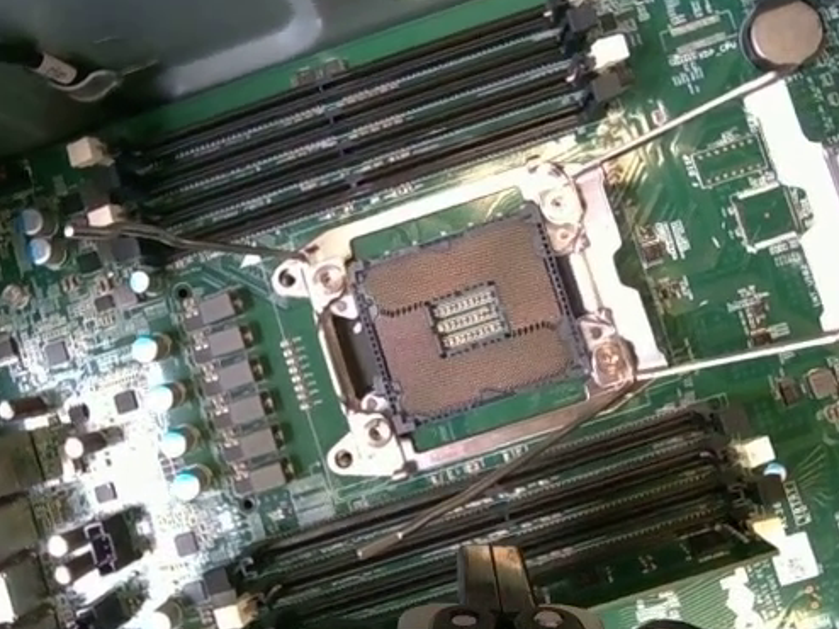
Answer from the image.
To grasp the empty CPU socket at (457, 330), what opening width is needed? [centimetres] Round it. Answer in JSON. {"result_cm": 6}
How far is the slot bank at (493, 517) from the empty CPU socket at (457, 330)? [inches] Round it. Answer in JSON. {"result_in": 2}
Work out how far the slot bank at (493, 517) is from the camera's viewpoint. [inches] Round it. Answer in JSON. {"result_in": 8}
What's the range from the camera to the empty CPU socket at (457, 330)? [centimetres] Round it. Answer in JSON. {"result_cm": 20}
